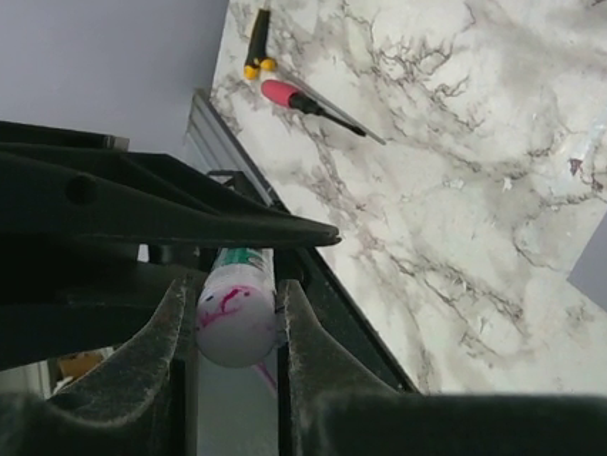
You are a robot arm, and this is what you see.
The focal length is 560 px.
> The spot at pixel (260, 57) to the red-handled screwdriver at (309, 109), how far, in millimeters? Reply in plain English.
A string stretched from the spot at pixel (260, 57) to the red-handled screwdriver at (309, 109) would measure 127mm.
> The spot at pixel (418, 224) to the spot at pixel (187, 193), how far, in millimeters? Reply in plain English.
A string stretched from the spot at pixel (418, 224) to the spot at pixel (187, 193) would measure 261mm.
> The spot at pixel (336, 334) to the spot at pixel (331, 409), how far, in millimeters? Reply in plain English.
A string stretched from the spot at pixel (336, 334) to the spot at pixel (331, 409) would measure 498mm.
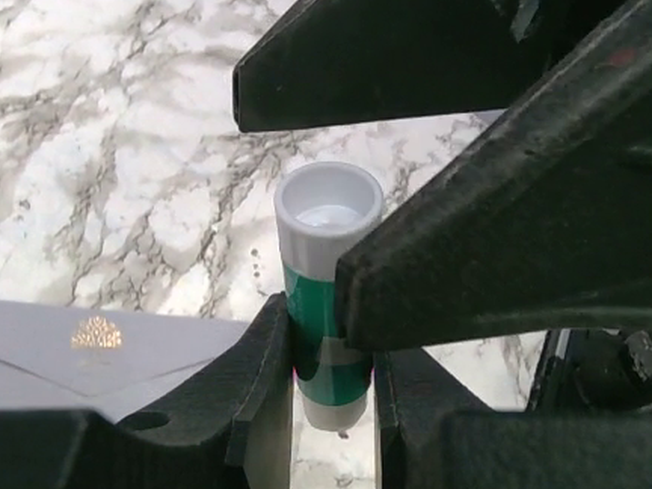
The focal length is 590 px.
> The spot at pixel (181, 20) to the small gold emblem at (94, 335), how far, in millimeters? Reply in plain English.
A string stretched from the spot at pixel (181, 20) to the small gold emblem at (94, 335) would measure 340mm.
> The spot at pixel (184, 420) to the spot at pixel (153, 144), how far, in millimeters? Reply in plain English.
A string stretched from the spot at pixel (184, 420) to the spot at pixel (153, 144) would measure 450mm.
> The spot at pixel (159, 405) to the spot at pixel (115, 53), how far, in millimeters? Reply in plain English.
A string stretched from the spot at pixel (159, 405) to the spot at pixel (115, 53) would measure 511mm.
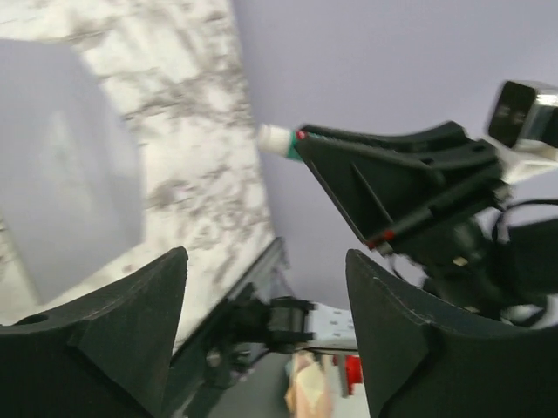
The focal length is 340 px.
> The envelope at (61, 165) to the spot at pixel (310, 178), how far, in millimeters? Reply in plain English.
A string stretched from the envelope at (61, 165) to the spot at pixel (310, 178) would measure 559mm.
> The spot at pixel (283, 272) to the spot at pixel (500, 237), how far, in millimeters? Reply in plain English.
A string stretched from the spot at pixel (283, 272) to the spot at pixel (500, 237) would measure 666mm.
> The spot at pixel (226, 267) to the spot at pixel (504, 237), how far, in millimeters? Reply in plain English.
A string stretched from the spot at pixel (226, 267) to the spot at pixel (504, 237) would measure 458mm.
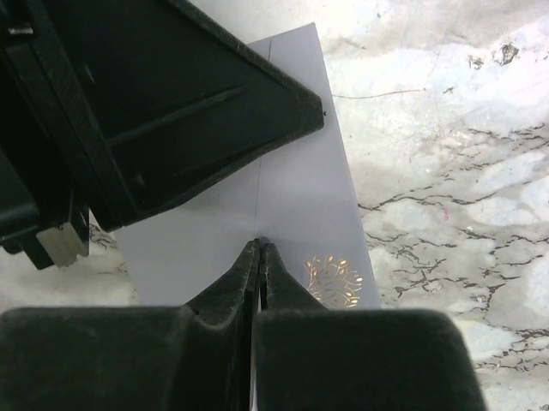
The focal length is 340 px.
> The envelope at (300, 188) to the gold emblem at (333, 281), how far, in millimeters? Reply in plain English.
A string stretched from the envelope at (300, 188) to the gold emblem at (333, 281) would measure 46mm.
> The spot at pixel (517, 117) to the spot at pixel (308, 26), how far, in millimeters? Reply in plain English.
A string stretched from the spot at pixel (517, 117) to the spot at pixel (308, 26) would measure 92mm.
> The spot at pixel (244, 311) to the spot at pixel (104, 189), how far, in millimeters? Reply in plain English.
A string stretched from the spot at pixel (244, 311) to the spot at pixel (104, 189) would measure 47mm.
